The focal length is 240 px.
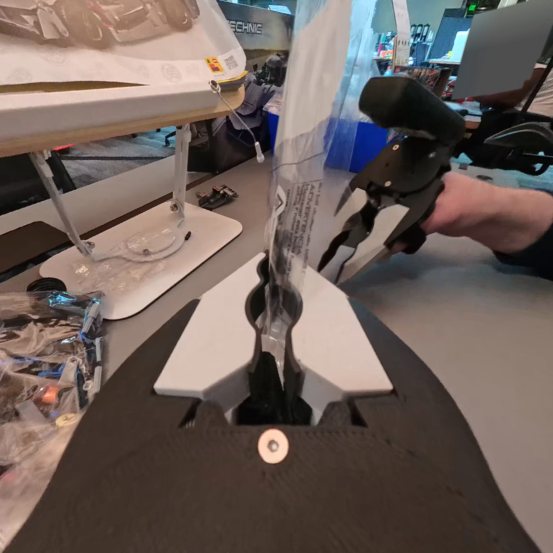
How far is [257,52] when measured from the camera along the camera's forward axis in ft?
1.66

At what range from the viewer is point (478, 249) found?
1.186ft

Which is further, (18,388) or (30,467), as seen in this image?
(18,388)

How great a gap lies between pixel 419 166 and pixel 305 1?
211 millimetres

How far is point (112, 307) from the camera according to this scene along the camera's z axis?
0.26 metres

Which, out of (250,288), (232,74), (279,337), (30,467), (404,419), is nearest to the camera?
(404,419)

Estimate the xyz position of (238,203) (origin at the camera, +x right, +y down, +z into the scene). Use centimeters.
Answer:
(-7.0, -13.1, 44.1)

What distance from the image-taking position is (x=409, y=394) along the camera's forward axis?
0.06 m

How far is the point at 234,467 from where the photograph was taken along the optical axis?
1.81 inches

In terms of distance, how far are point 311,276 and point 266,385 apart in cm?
13.1

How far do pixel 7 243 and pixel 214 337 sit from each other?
43.9 cm

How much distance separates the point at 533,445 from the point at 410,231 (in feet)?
0.63

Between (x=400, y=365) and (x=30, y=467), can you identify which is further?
(x=30, y=467)

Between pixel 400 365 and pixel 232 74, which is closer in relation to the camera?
pixel 400 365

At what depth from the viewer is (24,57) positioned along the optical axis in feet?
0.53

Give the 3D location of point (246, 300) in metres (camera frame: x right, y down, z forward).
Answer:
(-0.012, 0.009, 0.094)

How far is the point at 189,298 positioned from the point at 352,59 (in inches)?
9.58

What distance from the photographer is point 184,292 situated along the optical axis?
0.917 ft

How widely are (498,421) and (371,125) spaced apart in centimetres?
50.5

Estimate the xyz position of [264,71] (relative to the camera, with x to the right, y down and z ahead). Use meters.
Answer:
(-0.027, -0.454, 0.545)

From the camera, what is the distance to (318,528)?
1.55 inches

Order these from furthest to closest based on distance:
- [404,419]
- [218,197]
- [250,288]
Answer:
1. [218,197]
2. [250,288]
3. [404,419]

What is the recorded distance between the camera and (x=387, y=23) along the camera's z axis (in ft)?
11.27
